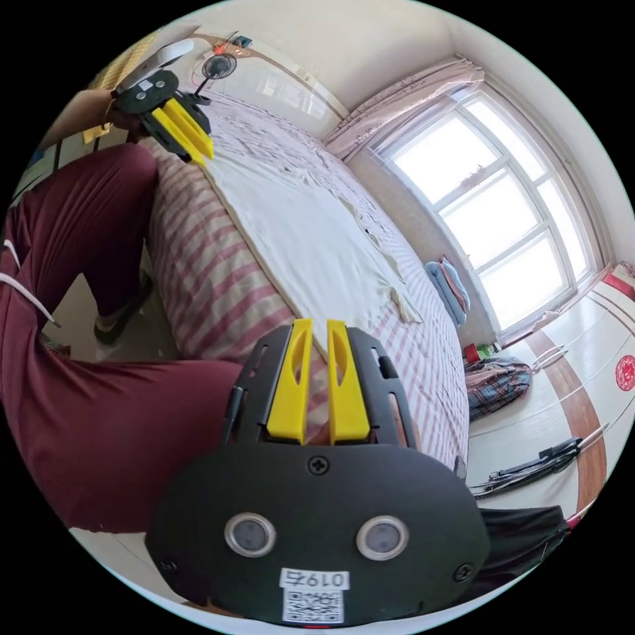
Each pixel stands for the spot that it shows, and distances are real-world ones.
measured distance the point at column 327, row 247 to the point at column 323, row 178 = 750 mm.
the point at column 278, row 410 distance from lens = 66 mm.
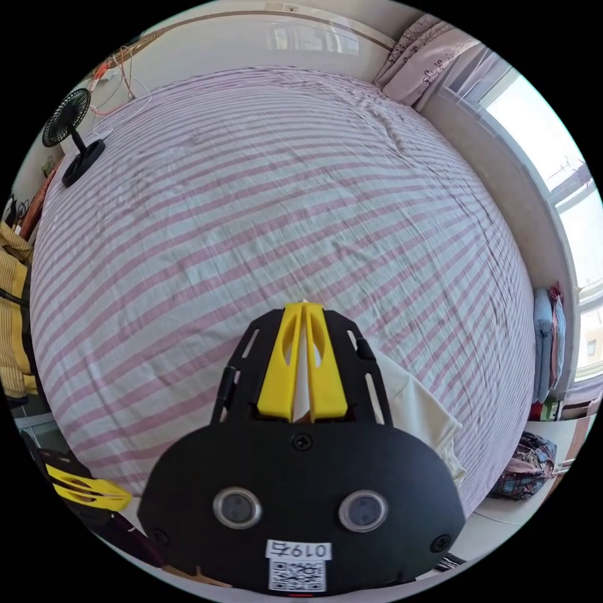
measured distance the point at column 190, row 169 to the point at column 183, row 387 = 330 mm.
the point at column 190, row 169 distance from lens = 206 mm.
